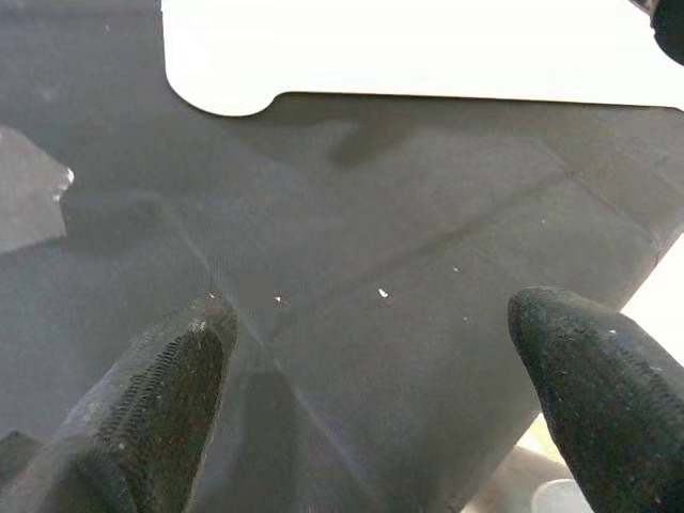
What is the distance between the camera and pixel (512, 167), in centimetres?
~29.9 centimetres
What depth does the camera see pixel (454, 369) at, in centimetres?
~19.7 centimetres
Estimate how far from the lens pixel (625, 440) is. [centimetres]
~6.4 centimetres
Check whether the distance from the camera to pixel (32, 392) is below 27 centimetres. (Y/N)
Y
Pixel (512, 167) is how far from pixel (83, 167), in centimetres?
~25.3 centimetres
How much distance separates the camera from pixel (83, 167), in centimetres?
~18.2 centimetres
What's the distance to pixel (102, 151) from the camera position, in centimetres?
~18.9 centimetres
